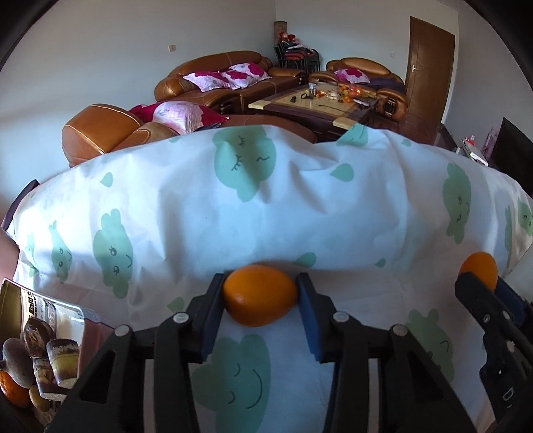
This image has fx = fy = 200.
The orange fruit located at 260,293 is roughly 3.8 cm across.
